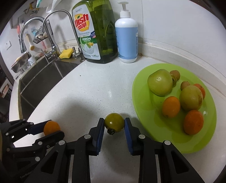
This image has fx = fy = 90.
From the viewpoint of this photo, pixel (70,80) is 23.1 centimeters away.
Comparing pixel (177,81) and the lime-green plate @ (142,98), the smaller distance from the camera belongs to the lime-green plate @ (142,98).
The distance of the lime-green plate @ (142,98) from the small green tomato @ (114,122) is about 6.7 centimeters.
As far as I can tell, the small green tomato @ (114,122) is 11.1 centimeters from the camera.
